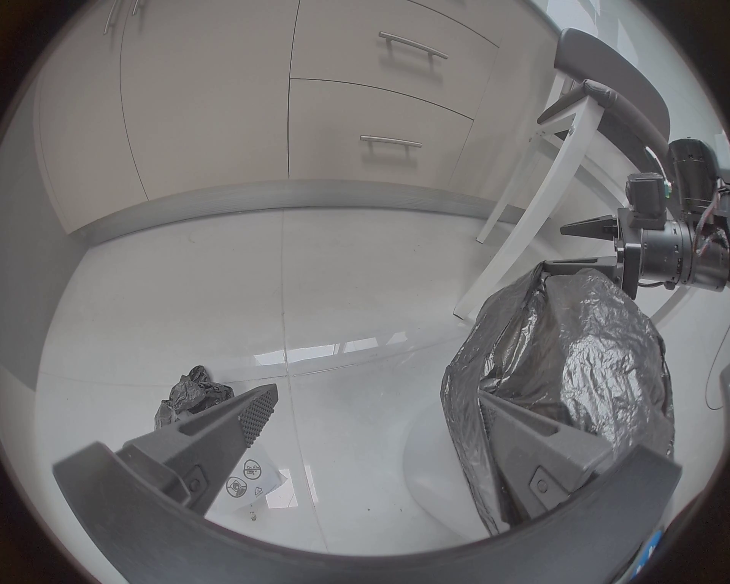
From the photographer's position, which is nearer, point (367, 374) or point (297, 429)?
point (297, 429)

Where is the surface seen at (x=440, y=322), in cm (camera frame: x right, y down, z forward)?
(14.9, 5.8, 36.9)

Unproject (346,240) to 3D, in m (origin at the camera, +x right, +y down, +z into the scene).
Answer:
(-0.045, -0.128, 0.474)

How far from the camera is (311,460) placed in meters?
0.20

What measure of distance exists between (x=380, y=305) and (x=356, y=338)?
84 mm

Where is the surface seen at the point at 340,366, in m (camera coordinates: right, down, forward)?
(-0.036, 0.112, 0.284)

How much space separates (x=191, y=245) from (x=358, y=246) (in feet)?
1.39

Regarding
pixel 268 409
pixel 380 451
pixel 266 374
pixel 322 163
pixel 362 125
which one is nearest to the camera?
pixel 268 409

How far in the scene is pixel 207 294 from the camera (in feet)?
1.02

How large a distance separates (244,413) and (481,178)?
766 mm

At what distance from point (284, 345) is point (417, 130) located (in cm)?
55.0

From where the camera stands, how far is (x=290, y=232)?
1.511ft

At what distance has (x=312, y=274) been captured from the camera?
38.8 cm

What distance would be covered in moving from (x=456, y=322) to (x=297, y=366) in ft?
1.01

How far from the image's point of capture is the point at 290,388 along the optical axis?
250 mm

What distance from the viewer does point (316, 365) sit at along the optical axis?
0.28 m

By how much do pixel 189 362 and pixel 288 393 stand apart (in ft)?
0.57

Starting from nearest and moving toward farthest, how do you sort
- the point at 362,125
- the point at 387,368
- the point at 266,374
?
the point at 266,374, the point at 387,368, the point at 362,125

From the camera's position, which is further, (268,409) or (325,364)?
(325,364)

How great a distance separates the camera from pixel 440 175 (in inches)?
19.66

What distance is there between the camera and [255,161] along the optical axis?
351 millimetres

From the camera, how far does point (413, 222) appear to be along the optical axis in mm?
594

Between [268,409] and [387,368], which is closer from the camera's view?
[268,409]
